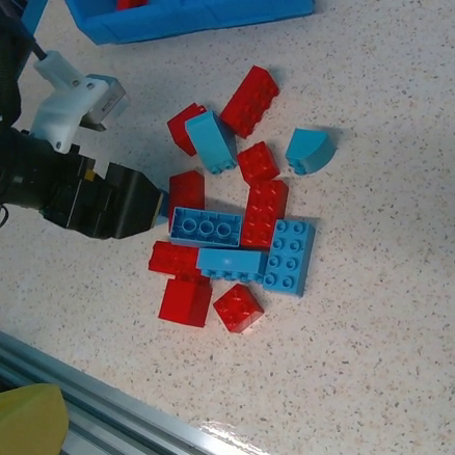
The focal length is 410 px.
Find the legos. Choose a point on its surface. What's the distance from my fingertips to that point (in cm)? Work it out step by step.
Where the fingertips would meet: at (265, 404), depth: about 9.3 cm
Legos: at (237, 228), depth: about 37.7 cm
Ahead = object depth - fingertip depth = 37.7 - 9.3 = 28.4 cm
Right of the fingertips: about -2.2 cm
Down from the fingertips: about -5.8 cm
Total distance = sqrt(ahead^2 + right^2 + down^2) = sqrt(28.4^2 + (-2.2)^2 + (-5.8)^2) = 29.1 cm
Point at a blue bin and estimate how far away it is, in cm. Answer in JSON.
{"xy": [194, 16], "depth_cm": 44.6}
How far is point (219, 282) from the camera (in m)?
0.393
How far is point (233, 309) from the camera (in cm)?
35.9
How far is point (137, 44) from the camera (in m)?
0.540
